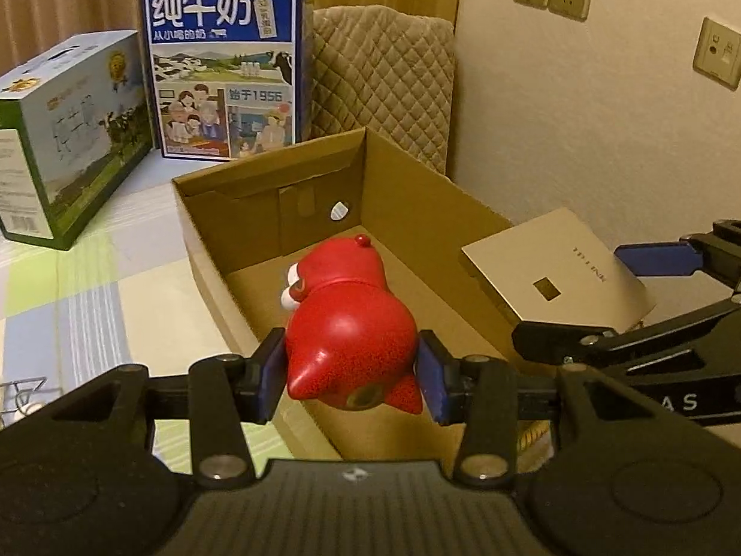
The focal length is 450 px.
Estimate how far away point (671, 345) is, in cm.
12.4
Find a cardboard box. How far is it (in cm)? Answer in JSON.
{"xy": [54, 134], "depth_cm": 42.0}
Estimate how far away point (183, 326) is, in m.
0.402
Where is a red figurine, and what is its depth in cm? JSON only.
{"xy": [351, 334], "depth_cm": 13.1}
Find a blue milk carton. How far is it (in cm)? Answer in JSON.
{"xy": [231, 39], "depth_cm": 53.3}
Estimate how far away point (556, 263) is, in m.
0.220
